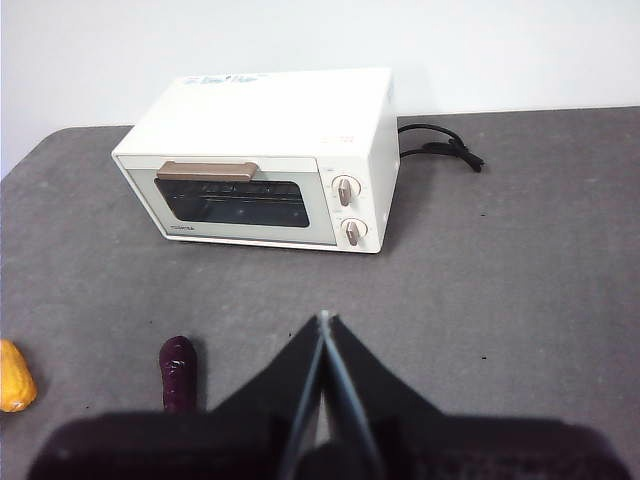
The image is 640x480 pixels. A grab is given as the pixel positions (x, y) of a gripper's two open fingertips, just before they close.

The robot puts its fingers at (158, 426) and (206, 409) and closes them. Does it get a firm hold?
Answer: No

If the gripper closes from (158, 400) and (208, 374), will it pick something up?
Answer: Yes

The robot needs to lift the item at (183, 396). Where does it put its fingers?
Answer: [[159, 384], [206, 369]]

